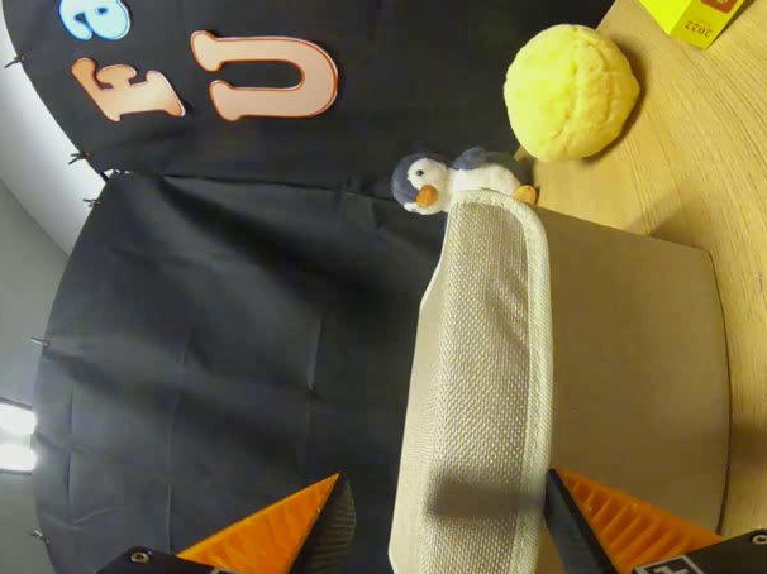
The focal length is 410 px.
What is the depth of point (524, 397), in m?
0.14
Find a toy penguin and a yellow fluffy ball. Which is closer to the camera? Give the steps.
Toy penguin: pixel (430, 182), depth ≈ 57.7 cm
Yellow fluffy ball: pixel (571, 87), depth ≈ 30.6 cm
Depths: 30.6 < 57.7
Closer: yellow fluffy ball
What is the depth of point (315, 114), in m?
0.80
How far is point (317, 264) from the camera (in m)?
1.09
